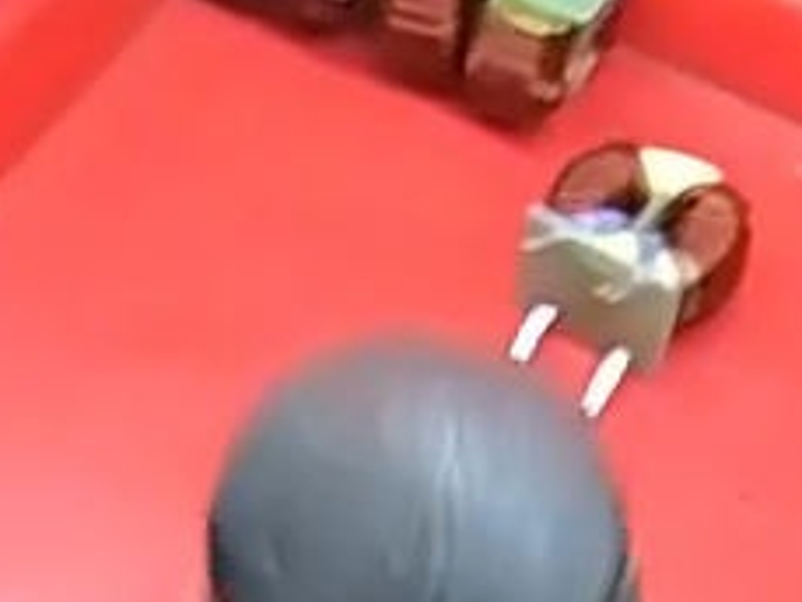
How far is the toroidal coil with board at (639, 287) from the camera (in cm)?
40.9
